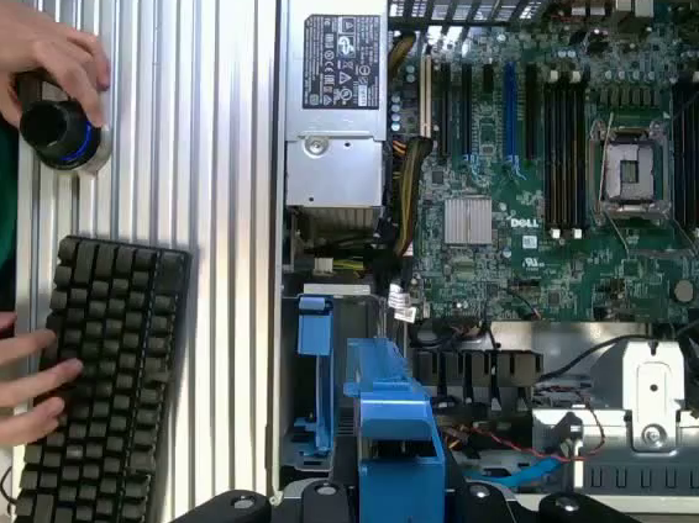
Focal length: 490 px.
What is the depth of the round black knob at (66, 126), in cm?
43.3
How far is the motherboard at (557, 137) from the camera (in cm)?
46.8
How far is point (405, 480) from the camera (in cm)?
10.3
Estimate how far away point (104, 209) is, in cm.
48.1
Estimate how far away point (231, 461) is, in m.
0.48
